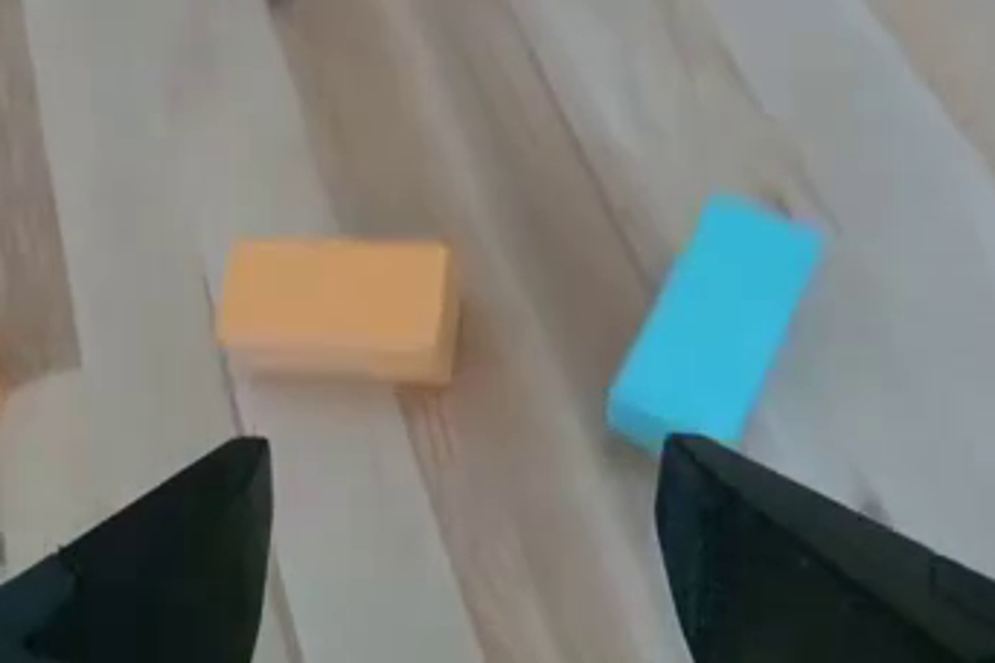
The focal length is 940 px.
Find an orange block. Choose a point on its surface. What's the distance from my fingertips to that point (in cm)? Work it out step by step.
Where the fingertips would meet: pixel (471, 479), depth ≈ 10.9 cm
Orange block: pixel (341, 306), depth ≈ 24.5 cm
Ahead = object depth - fingertip depth = 24.5 - 10.9 = 13.6 cm
Right of the fingertips ≈ -2.0 cm
Down from the fingertips ≈ -2.2 cm
Straight-line distance = √(ahead² + right² + down²) = √(13.6² + (-2.0)² + (-2.2)²) = 13.9 cm
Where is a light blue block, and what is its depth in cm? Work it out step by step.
Position in the image: (690, 382)
Edges: (658, 451), (768, 213)
Size in pixels = √((768 - 658)² + (451 - 213)²) = 262 px
Real size ≈ 6.5 cm
Distance from the camera = focal length · real size / size in pixels = 940 · 6.5 / 262 = 23.3 cm
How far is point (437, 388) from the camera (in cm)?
26.3
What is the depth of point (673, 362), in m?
0.22
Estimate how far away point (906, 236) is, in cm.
25.5
